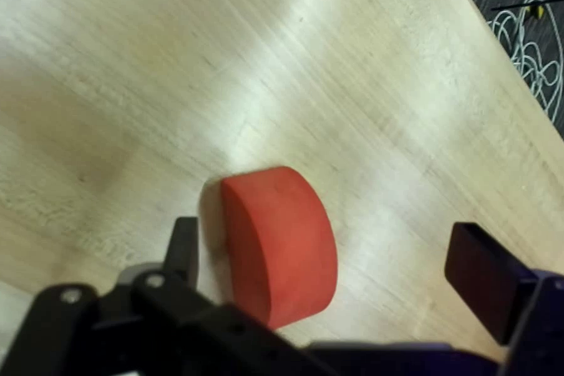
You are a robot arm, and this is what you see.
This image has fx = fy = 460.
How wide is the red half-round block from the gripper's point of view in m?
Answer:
0.053m.
